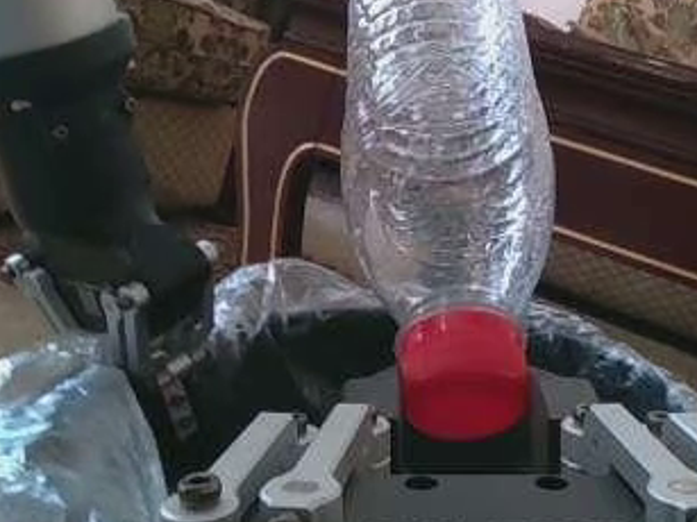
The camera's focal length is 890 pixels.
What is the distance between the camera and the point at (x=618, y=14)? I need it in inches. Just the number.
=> 103.5
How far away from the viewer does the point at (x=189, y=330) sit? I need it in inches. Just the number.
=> 13.1
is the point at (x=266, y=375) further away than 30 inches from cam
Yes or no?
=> no
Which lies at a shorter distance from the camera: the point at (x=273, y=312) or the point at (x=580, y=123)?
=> point at (x=273, y=312)
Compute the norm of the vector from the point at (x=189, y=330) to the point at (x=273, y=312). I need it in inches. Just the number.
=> 2.3
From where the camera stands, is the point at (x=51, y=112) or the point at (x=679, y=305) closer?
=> point at (x=51, y=112)
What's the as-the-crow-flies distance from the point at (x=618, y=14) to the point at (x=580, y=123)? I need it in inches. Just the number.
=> 75.3
